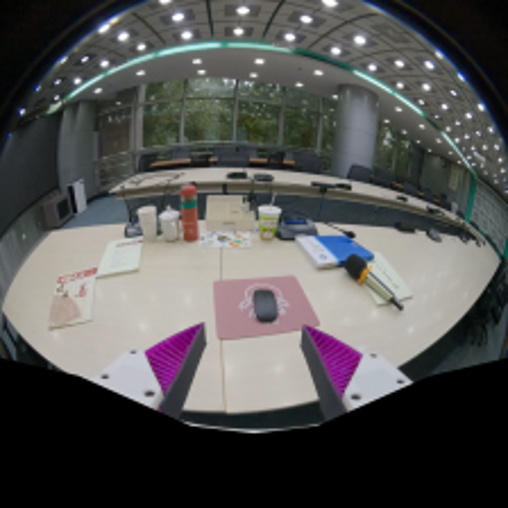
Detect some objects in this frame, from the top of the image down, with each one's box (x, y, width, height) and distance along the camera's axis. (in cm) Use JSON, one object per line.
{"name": "red thermos bottle", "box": [179, 184, 21, 56], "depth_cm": 68.3}
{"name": "beige box", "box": [206, 195, 50, 36], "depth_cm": 89.0}
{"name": "white cup", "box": [138, 206, 18, 37], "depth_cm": 68.0}
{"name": "green and white cup", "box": [259, 206, 22, 34], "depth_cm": 75.0}
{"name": "white cup", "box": [159, 209, 20, 31], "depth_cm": 71.2}
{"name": "white paper booklet", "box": [200, 231, 52, 18], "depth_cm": 80.9}
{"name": "blue and white book", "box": [295, 236, 79, 34], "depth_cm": 72.5}
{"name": "white paper booklet", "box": [98, 238, 45, 39], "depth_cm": 64.3}
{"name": "white paper booklet", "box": [367, 252, 46, 52], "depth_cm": 68.6}
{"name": "black microphone", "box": [345, 254, 59, 57], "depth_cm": 59.7}
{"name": "pink mouse pad", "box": [213, 277, 107, 63], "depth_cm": 47.2}
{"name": "black computer mouse", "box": [254, 290, 25, 32], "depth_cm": 48.1}

